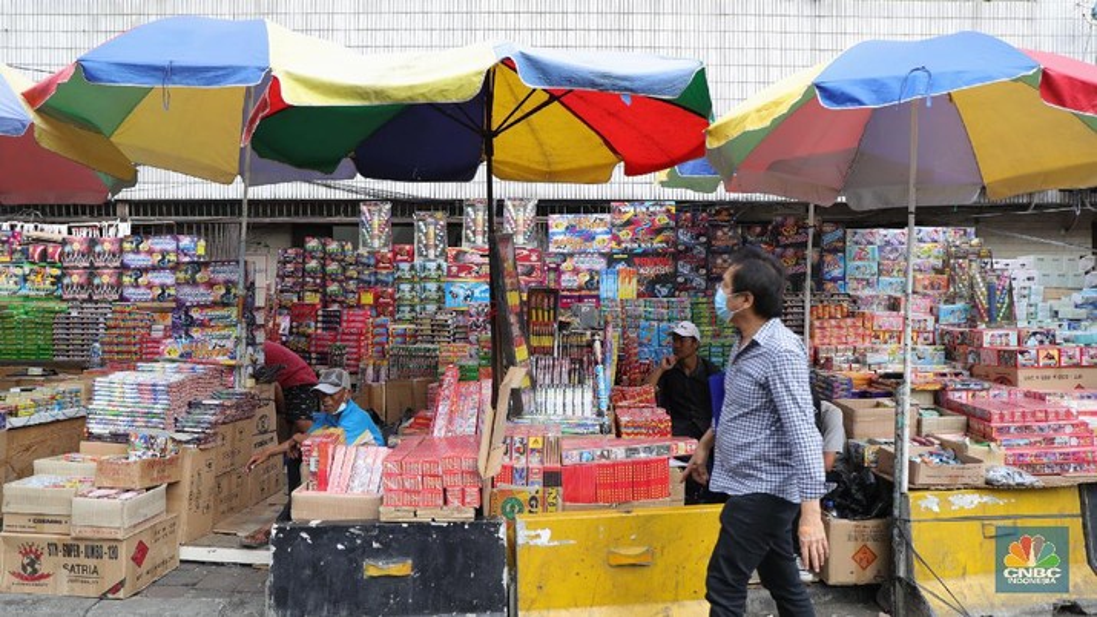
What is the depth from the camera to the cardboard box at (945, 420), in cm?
497.7
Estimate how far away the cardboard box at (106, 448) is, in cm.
516.0
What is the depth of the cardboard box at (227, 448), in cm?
543.8
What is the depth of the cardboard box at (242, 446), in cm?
568.2
